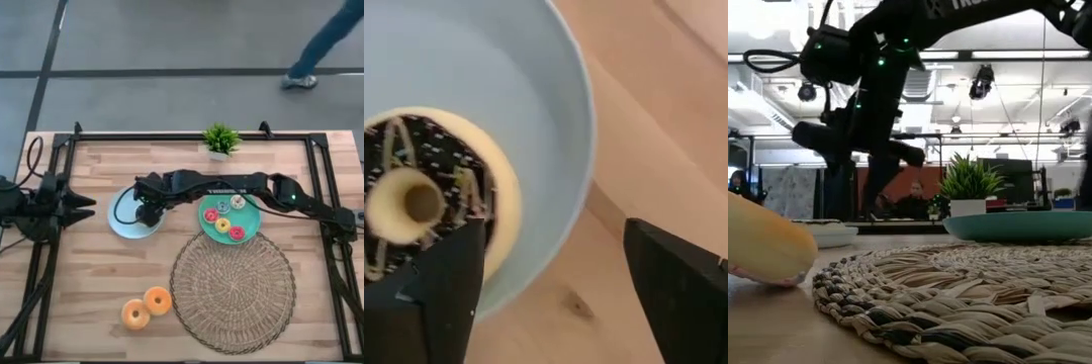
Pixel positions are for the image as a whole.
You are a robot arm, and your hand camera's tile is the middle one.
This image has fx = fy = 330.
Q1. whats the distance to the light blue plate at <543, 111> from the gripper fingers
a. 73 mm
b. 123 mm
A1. a

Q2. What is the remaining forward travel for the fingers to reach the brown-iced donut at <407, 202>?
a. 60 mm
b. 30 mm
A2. b

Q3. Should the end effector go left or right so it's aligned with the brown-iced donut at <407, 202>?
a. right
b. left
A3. b

